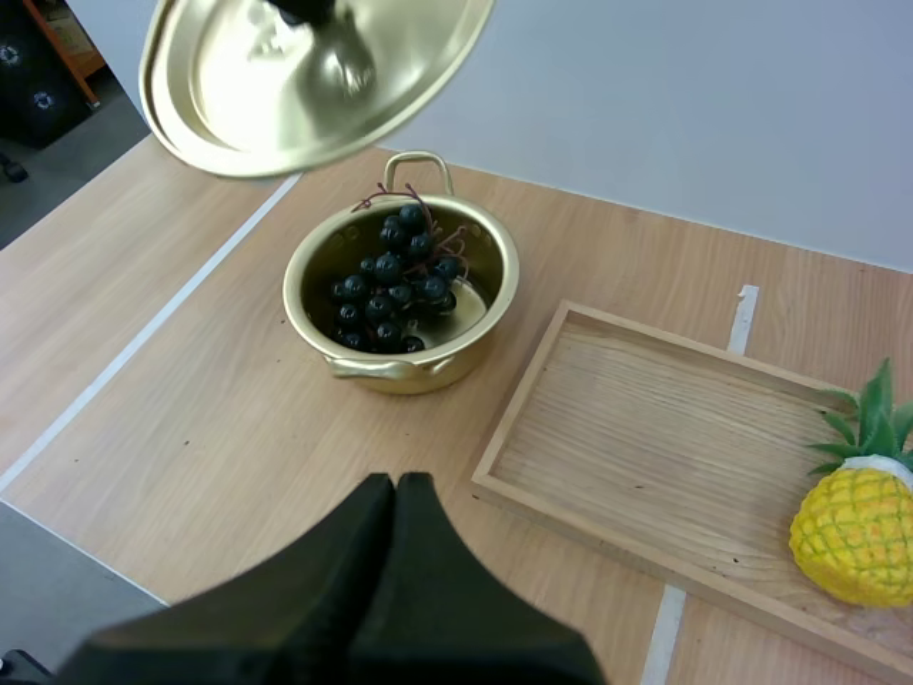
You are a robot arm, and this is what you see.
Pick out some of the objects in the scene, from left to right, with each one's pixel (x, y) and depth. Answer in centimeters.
gold pot lid: [230, 87]; 24.3 cm
gold pot: [455, 343]; 34.6 cm
wooden tray: [685, 461]; 35.3 cm
yellow toy pineapple: [852, 534]; 26.7 cm

